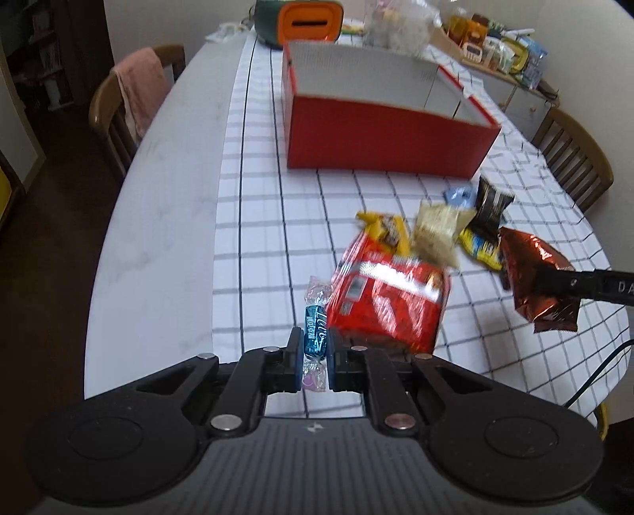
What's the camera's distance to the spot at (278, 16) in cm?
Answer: 48.9 cm
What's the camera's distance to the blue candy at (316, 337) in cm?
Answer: 13.3 cm
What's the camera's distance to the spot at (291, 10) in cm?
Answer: 49.1 cm
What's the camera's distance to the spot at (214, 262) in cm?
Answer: 27.9 cm
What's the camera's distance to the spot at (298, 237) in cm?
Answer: 30.4 cm
